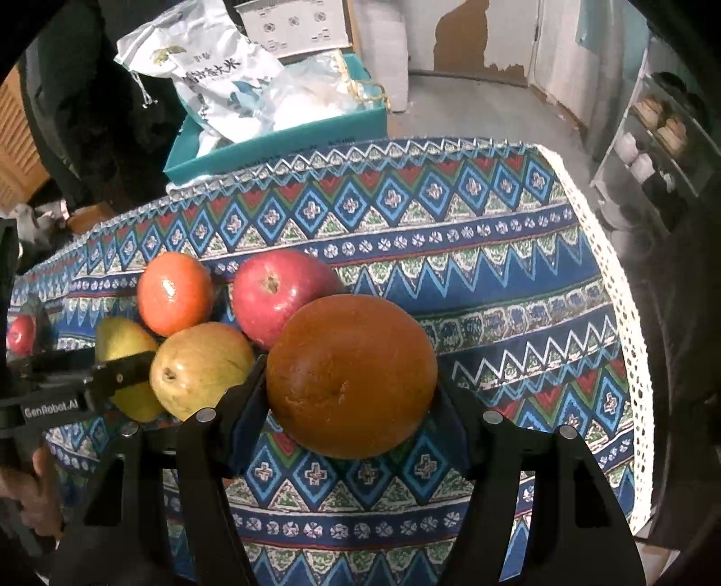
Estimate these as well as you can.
depth at the surface at column 302, row 94: 13.3 inches
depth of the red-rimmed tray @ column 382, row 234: Red-rimmed tray not found
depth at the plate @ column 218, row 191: No plate visible
distance between the surface at column 143, row 392 and the red apple @ column 277, row 293: 4.8 inches
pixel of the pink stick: Not in this picture
3D dist the surface at column 413, row 384 to the yellow pear @ column 201, row 368: 4.0 inches
